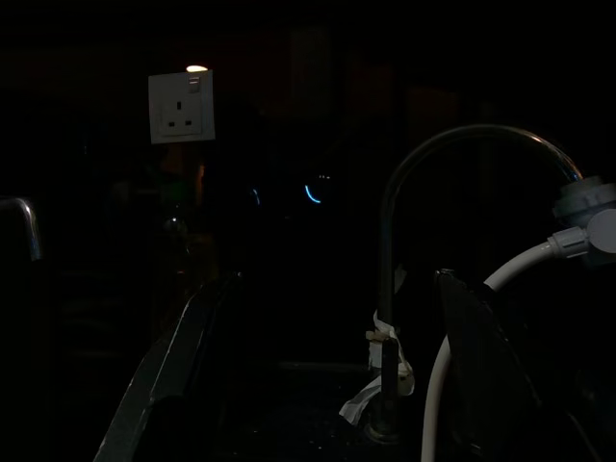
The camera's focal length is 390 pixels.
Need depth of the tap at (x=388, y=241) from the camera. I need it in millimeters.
I'd estimate 367 millimeters.
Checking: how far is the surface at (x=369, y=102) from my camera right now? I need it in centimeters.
Looks like 43.1 centimeters.
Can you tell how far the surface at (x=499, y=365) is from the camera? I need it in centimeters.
The camera is 7.5 centimeters from the surface at (x=499, y=365).
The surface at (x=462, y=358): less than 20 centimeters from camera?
yes
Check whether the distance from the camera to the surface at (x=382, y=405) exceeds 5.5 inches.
yes
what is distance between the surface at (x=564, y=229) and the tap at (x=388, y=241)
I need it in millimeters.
Looks like 142 millimeters.
